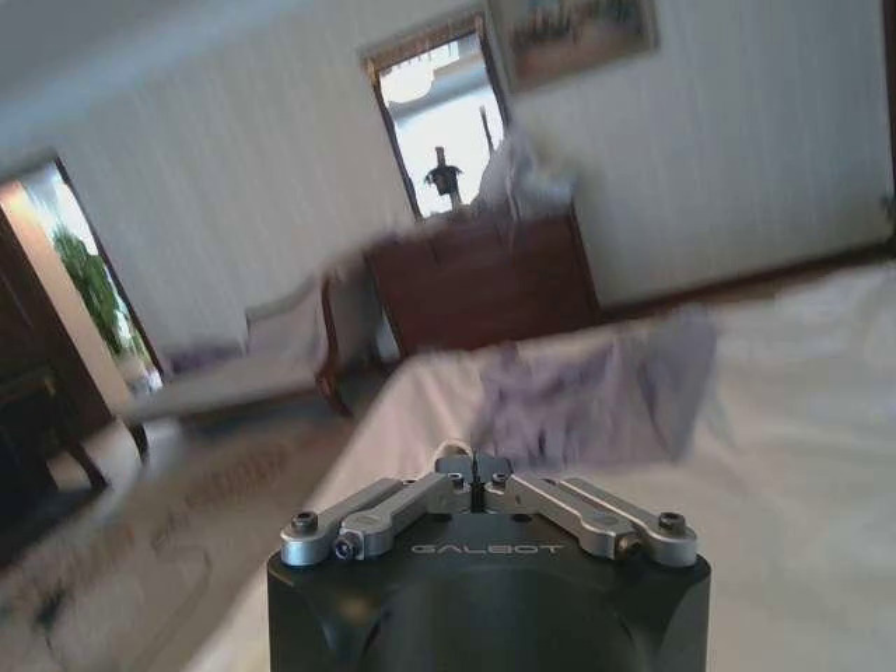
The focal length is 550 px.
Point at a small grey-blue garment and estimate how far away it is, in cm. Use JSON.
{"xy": [613, 406], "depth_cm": 95.1}
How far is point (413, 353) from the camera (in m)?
3.174
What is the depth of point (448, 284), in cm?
301.2
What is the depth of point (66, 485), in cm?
338.8
